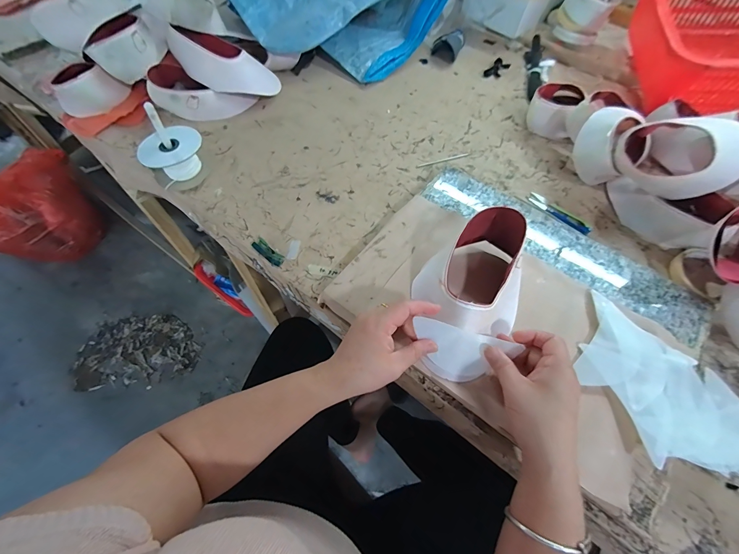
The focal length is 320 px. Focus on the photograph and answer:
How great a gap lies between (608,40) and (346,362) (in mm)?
890

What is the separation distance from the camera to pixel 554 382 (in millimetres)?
287

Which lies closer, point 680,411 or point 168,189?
point 680,411

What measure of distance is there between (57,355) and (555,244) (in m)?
1.442

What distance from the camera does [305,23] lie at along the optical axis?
60.9 cm

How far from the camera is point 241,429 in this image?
12.62 inches

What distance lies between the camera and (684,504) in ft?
1.052

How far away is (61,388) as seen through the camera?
101.4cm

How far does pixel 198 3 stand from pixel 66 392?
3.820 feet

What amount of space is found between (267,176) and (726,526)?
687mm

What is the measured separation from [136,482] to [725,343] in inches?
25.55

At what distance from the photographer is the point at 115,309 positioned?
1150mm

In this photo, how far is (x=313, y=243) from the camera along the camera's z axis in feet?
1.532

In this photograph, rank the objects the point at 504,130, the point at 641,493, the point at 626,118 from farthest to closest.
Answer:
the point at 504,130, the point at 626,118, the point at 641,493

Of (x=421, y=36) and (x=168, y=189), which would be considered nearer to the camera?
(x=168, y=189)

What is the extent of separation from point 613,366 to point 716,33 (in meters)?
0.748

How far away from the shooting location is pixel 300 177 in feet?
1.737

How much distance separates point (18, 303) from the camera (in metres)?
1.120

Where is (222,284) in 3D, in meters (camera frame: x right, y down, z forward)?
(-0.441, 0.022, 0.972)

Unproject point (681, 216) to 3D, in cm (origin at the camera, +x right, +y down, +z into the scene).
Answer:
(41.9, -8.1, 43.4)

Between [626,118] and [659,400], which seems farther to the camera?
[626,118]

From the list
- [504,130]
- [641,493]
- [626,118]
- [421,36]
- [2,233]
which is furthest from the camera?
[2,233]

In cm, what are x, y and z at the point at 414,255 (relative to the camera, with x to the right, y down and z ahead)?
(6.0, -2.9, 43.5)
